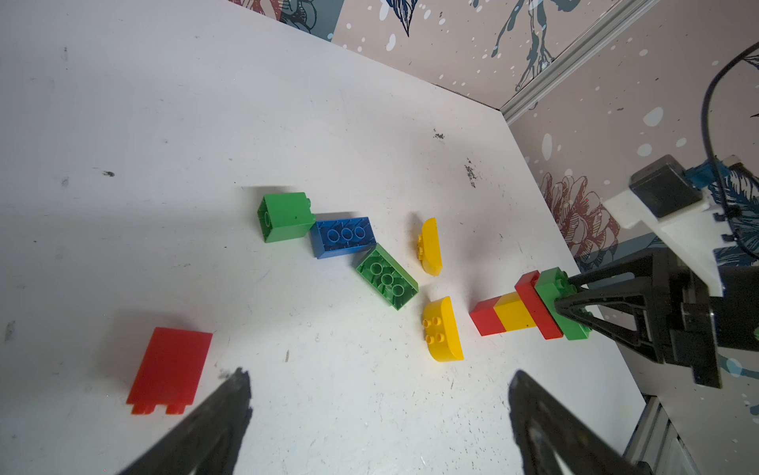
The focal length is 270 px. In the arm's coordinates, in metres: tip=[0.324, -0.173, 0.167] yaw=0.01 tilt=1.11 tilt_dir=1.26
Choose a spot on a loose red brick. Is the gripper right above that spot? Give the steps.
Loose red brick: pixel (170, 366)
Where the gripper would land: (271, 396)
Gap right in the picture ~ -0.069 m
Gap up in the picture ~ 0.013 m
Picture right, in the arm's axes = (cos(yaw), sin(yaw)) = (cos(0.01), sin(0.01)) = (1.000, 0.010)
Picture up, in the arm's axes = (-sin(yaw), cos(yaw)) = (-0.010, 1.000)
Move = gap right * picture right + gap up * picture up = -0.069 * (1.000, 0.010) + 0.013 * (-0.010, 1.000) = (-0.069, 0.012) m
Target = tip + move = (0.324, -0.173) + (-0.069, 0.012) = (0.255, -0.161) m
Distance to move = sqrt((-0.069)**2 + 0.012**2) = 0.070 m
Lined up (within 0.02 m)? 0.070 >= 0.02, so no
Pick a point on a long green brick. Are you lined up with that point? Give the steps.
Long green brick: pixel (386, 276)
Where the gripper would land: (271, 396)
Gap right in the picture ~ 0.094 m
Gap up in the picture ~ 0.105 m
Picture right, in the arm's axes = (cos(yaw), sin(yaw)) = (cos(0.01), sin(0.01)) = (1.000, 0.010)
Picture up, in the arm's axes = (-sin(yaw), cos(yaw)) = (-0.010, 1.000)
Move = gap right * picture right + gap up * picture up = 0.094 * (1.000, 0.010) + 0.105 * (-0.010, 1.000) = (0.093, 0.106) m
Target = tip + move = (0.324, -0.173) + (0.093, 0.106) = (0.417, -0.067) m
Distance to move = sqrt(0.093**2 + 0.106**2) = 0.141 m
Lined up (within 0.02 m)? 0.141 >= 0.02, so no
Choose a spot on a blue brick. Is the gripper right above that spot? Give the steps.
Blue brick: pixel (342, 236)
Where the gripper would land: (271, 396)
Gap right in the picture ~ 0.039 m
Gap up in the picture ~ 0.133 m
Picture right, in the arm's axes = (cos(yaw), sin(yaw)) = (cos(0.01), sin(0.01)) = (1.000, 0.010)
Picture up, in the arm's axes = (-sin(yaw), cos(yaw)) = (-0.010, 1.000)
Move = gap right * picture right + gap up * picture up = 0.039 * (1.000, 0.010) + 0.133 * (-0.010, 1.000) = (0.038, 0.133) m
Target = tip + move = (0.324, -0.173) + (0.038, 0.133) = (0.362, -0.040) m
Distance to move = sqrt(0.038**2 + 0.133**2) = 0.138 m
Lined up (within 0.02 m)? 0.138 >= 0.02, so no
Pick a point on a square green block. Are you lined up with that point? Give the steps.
Square green block: pixel (285, 215)
Where the gripper would land: (271, 396)
Gap right in the picture ~ -0.022 m (as if seen from straight overhead; perspective puts the point's pixel right of the landing spot)
Gap up in the picture ~ 0.128 m
Picture right, in the arm's axes = (cos(yaw), sin(yaw)) = (cos(0.01), sin(0.01)) = (1.000, 0.010)
Picture up, in the arm's axes = (-sin(yaw), cos(yaw)) = (-0.010, 1.000)
Move = gap right * picture right + gap up * picture up = -0.022 * (1.000, 0.010) + 0.128 * (-0.010, 1.000) = (-0.023, 0.128) m
Target = tip + move = (0.324, -0.173) + (-0.023, 0.128) = (0.301, -0.045) m
Distance to move = sqrt((-0.023)**2 + 0.128**2) = 0.130 m
Lined up (within 0.02 m)? 0.130 >= 0.02, so no
